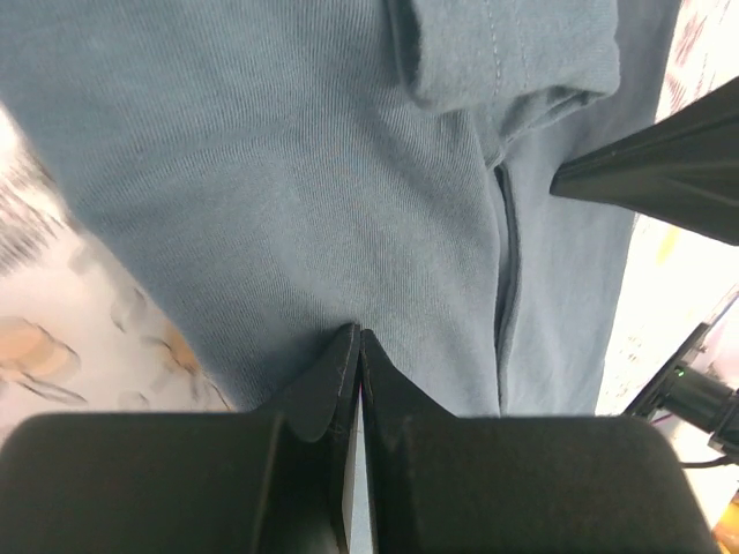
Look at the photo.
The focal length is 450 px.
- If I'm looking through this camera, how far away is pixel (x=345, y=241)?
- Its depth is about 130 millimetres.
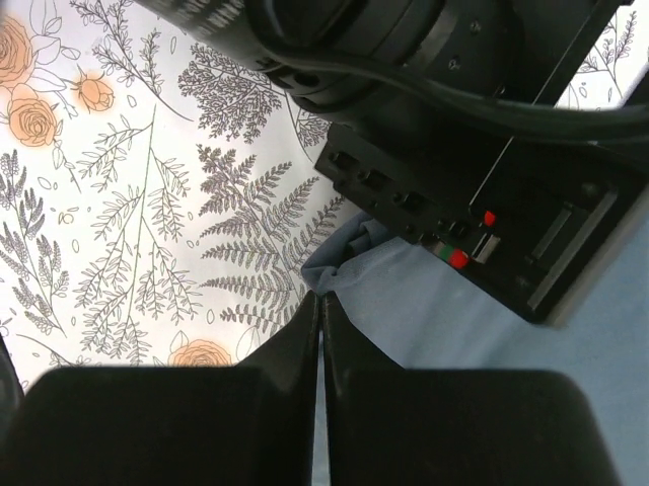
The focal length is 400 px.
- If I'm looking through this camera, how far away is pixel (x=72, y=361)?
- Its depth is about 248 millimetres.
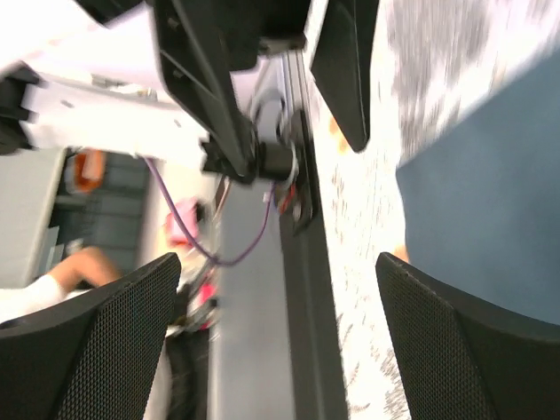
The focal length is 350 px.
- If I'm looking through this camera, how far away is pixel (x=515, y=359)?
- Its depth is about 60 millimetres.
